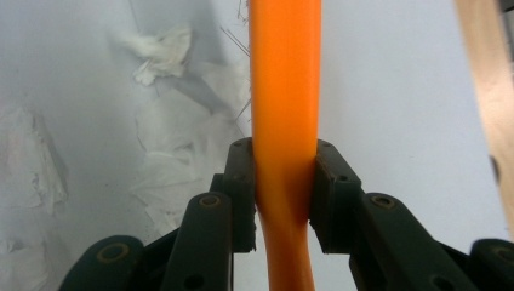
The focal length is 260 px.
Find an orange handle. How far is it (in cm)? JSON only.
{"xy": [284, 20], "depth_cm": 7.6}
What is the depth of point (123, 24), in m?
0.178
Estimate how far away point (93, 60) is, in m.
0.172
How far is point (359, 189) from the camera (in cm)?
7.6
